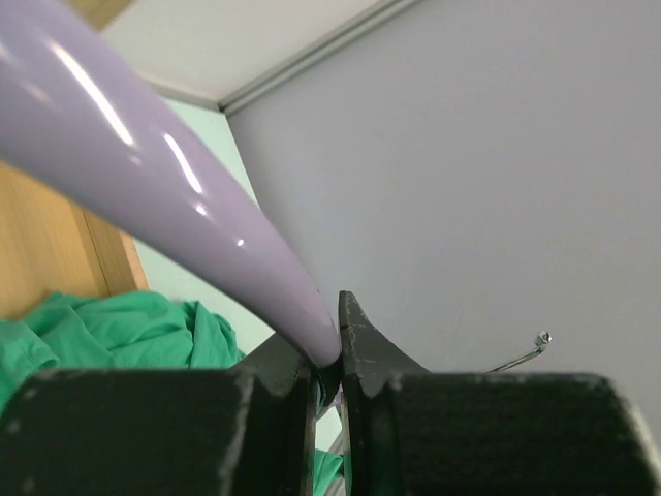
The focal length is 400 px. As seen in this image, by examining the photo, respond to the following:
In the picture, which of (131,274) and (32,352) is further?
(131,274)

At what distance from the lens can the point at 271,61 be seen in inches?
31.06

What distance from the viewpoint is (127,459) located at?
31mm

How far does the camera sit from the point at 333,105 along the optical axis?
80.5 centimetres

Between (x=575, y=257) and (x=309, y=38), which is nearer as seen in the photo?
(x=575, y=257)

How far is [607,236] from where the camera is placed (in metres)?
0.66

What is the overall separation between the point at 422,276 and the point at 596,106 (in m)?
0.40

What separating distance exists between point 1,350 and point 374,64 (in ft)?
2.33

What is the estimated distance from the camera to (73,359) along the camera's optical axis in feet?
1.18

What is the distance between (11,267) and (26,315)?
0.193ft

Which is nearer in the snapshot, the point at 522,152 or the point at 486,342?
the point at 522,152

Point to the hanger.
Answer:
(155, 176)

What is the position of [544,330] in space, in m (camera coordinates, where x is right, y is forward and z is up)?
(0.375, 0.713, -0.140)

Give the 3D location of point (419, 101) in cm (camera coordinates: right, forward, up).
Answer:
(15.9, 74.4, 27.6)

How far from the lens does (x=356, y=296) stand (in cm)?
83.8

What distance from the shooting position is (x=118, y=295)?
428mm

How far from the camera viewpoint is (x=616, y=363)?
0.68 meters

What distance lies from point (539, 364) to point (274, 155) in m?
0.66
